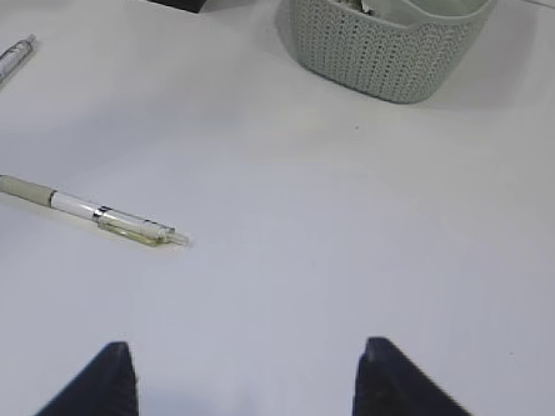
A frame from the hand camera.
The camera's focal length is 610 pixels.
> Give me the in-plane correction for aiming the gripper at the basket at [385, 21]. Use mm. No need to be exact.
106 mm right, 26 mm up
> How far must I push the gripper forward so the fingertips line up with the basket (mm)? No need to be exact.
351 mm
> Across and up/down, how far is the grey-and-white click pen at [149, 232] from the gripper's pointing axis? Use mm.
57 mm left, 94 mm down
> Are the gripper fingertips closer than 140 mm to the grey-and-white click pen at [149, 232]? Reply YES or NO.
NO
